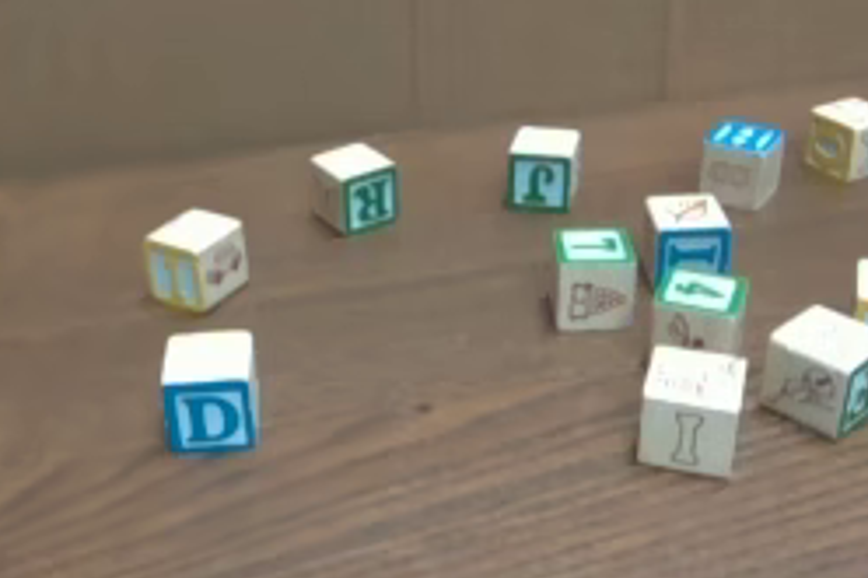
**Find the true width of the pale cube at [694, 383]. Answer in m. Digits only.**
0.029

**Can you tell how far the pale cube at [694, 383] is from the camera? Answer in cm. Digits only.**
36.9

